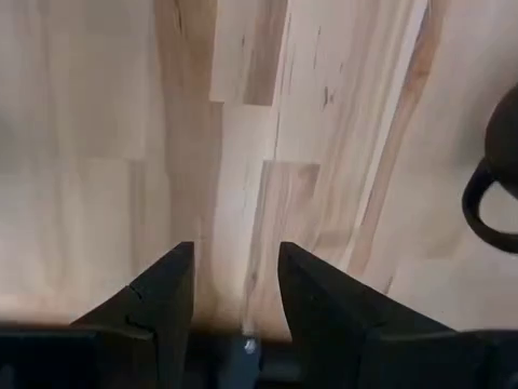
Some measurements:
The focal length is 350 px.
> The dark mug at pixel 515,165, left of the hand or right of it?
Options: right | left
right
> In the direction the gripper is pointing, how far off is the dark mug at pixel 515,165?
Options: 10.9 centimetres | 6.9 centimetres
10.9 centimetres
